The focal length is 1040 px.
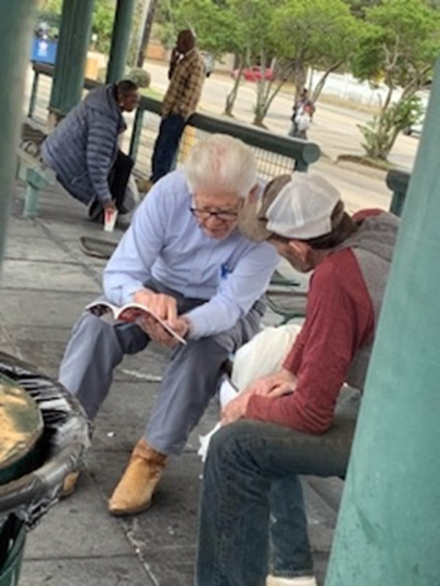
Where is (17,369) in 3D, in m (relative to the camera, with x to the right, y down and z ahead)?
(-0.48, 0.18, 2.44)

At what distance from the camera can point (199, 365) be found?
3.67 meters

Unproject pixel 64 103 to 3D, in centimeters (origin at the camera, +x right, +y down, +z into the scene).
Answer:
(-182, -221, 1216)

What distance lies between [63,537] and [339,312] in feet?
4.45

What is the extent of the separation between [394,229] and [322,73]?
3304 centimetres

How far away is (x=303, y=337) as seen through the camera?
301 centimetres

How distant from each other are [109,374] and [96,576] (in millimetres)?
783

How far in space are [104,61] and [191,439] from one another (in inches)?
1500

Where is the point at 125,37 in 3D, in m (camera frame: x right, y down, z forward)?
(-1.07, -2.91, 11.82)

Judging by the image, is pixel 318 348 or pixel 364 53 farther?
pixel 364 53

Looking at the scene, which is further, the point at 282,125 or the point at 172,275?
the point at 282,125

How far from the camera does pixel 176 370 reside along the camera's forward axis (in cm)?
371

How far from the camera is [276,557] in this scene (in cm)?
328

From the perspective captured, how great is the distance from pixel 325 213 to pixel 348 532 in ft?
4.05

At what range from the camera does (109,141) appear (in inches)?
328

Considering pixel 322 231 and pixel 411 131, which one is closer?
pixel 322 231

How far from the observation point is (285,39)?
26828 millimetres

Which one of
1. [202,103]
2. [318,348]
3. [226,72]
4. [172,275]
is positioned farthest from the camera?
[226,72]

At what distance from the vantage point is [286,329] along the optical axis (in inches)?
137

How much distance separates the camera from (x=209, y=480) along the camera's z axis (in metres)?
2.96

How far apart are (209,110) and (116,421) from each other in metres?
28.4

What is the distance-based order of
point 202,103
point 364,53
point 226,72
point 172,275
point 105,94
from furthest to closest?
point 226,72 → point 202,103 → point 364,53 → point 105,94 → point 172,275

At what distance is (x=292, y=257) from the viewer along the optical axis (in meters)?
3.07
